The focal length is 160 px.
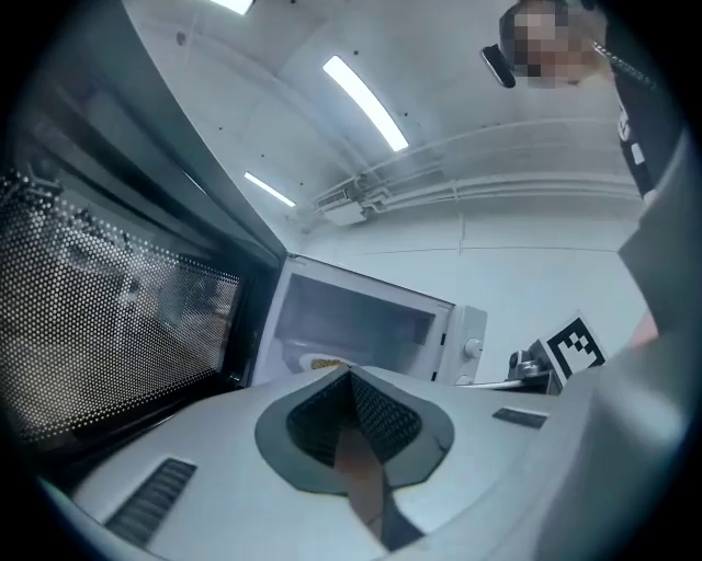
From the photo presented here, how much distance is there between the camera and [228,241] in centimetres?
11.4

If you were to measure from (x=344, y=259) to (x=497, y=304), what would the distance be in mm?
2681

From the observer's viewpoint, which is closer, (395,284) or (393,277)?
(395,284)

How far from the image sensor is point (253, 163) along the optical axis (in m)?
2.908

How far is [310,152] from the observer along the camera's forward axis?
2545mm

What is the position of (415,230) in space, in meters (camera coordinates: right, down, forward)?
(1.059, -0.791, 2.562)

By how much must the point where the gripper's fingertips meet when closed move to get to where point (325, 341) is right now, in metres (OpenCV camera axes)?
(-0.087, 0.142, 0.384)

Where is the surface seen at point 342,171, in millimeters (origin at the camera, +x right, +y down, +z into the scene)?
(-148, -2043, 2827)

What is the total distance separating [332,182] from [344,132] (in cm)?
115.7

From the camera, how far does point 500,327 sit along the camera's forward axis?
1405mm

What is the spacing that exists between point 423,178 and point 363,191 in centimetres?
109.5

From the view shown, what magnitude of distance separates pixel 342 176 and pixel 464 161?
2.158 metres

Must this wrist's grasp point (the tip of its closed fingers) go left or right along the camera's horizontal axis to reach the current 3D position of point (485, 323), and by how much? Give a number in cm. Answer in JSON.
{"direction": "right", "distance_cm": 27.1}

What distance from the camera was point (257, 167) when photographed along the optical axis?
2.999 meters

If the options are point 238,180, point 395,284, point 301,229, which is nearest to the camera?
point 395,284

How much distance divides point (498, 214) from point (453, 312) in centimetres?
257.2

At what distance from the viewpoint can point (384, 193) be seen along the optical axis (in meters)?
2.569

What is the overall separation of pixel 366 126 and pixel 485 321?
284.5 cm

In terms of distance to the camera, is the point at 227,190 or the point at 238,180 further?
the point at 238,180

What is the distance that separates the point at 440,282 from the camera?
6.669 ft

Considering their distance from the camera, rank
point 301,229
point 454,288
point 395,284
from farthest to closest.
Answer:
1. point 301,229
2. point 454,288
3. point 395,284

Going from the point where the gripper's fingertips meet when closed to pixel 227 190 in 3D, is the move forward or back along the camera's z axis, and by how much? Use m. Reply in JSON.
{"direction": "back", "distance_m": 0.022}

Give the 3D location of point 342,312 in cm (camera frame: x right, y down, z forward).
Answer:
(-2.5, 10.8, 51.4)

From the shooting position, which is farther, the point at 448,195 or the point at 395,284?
the point at 448,195

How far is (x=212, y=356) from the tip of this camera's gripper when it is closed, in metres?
0.151

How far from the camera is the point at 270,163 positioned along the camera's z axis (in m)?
2.903

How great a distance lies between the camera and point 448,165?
2043 millimetres
